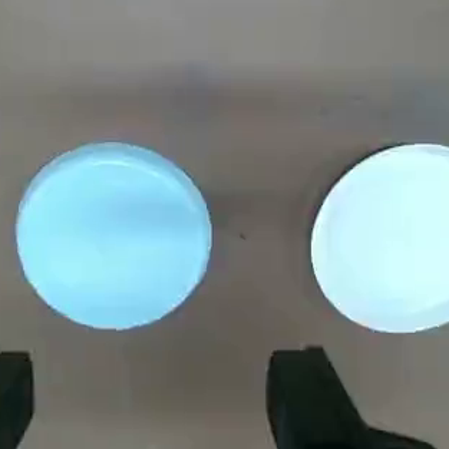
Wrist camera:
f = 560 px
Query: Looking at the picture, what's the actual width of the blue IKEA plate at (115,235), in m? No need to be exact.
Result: About 0.18m across.
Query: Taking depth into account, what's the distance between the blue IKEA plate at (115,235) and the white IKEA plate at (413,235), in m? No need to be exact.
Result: 0.28m
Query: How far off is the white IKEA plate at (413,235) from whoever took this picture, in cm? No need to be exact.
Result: The depth is 52cm.
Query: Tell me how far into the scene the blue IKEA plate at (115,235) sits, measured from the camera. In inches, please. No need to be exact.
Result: Estimated at 19in.
